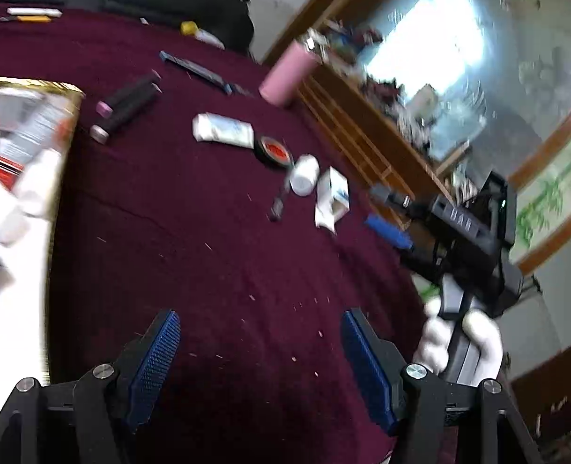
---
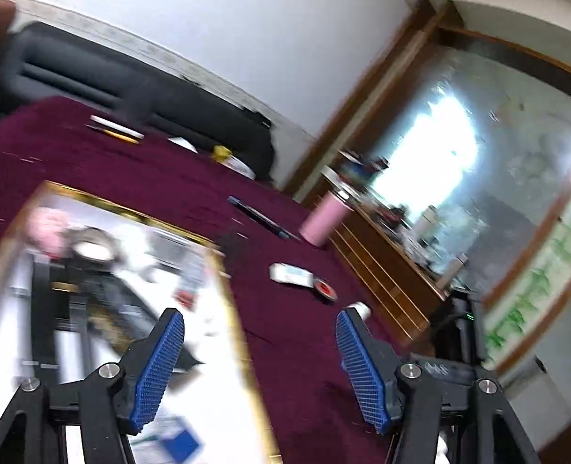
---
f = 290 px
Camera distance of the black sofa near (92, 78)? 39.2 inches
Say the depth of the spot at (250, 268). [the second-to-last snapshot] 9.8 inches
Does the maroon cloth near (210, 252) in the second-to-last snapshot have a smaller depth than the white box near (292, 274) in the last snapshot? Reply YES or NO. YES
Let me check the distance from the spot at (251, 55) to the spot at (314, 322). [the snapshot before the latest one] 65.4 inches
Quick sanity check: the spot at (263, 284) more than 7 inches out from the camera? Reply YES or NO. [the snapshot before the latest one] YES
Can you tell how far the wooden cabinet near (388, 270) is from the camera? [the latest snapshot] 45.5 inches
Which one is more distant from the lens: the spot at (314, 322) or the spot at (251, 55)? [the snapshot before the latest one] the spot at (251, 55)
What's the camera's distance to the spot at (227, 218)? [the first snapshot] 10.6 inches
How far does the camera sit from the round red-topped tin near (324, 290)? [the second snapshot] 20.8 inches
